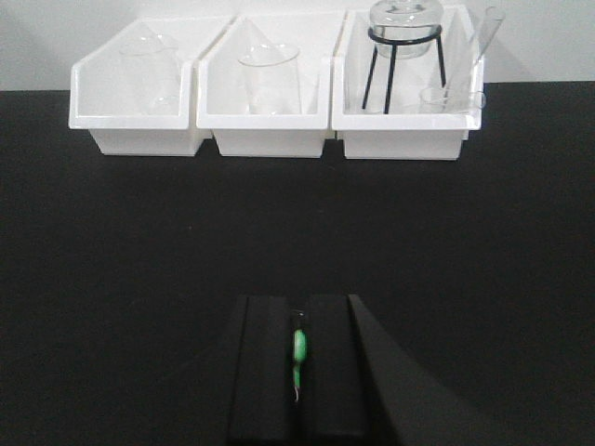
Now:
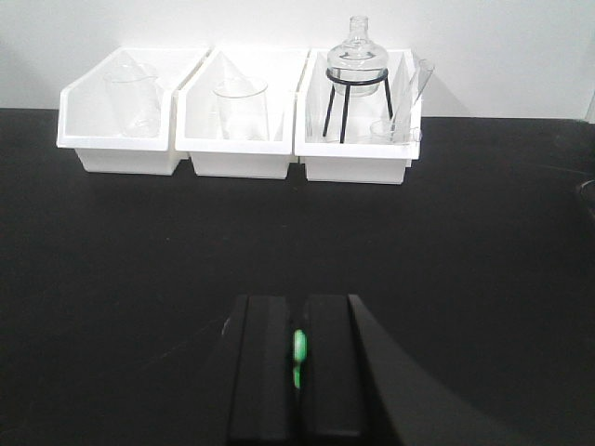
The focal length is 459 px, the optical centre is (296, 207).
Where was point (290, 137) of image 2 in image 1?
[326, 109]
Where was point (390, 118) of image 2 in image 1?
[443, 84]
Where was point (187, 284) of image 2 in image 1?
[210, 281]
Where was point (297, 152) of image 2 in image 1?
[333, 126]
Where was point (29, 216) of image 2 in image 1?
[40, 204]
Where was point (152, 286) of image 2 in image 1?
[171, 283]
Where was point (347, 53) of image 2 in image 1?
[394, 7]
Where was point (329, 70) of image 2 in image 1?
[372, 29]
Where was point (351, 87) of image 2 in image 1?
[398, 48]
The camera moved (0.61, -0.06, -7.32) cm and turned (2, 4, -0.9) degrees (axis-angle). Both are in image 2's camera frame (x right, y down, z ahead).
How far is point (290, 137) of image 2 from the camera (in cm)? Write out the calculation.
In image 1: (326, 109)
Lens distortion: small
Corrected for the turn = (326, 109) rotated by (-2, -4, 0.9) degrees = (295, 126)
Shift in y = 126 − 137 = -11 px
Pixels from centre = 126 − 207 = -81 px
Depth = (focal length × move down − pixels from centre × move ahead) ÷ shift = (459 × (-0.06) − (-81) × (-7.32)) ÷ (-11) = (-27.54 − 592.92) ÷ (-11) = -620.46 ÷ (-11) = 56.4 cm
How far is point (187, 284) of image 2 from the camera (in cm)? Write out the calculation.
In image 1: (210, 281)
Lens distortion: small
Corrected for the turn = (210, 281) rotated by (-2, -4, 0.9) degrees = (174, 297)
Shift in x = 174 − 187 = -13 px
Pixels from centre = 174 − 296 = -122 px
Depth = (focal length × move right − pixels from centre × move ahead) ÷ shift = (459 × 0.61 − (-122) × (-7.32)) ÷ (-13) = (279.99 − 893.04) ÷ (-13) = -613.05 ÷ (-13) = 47.2 cm
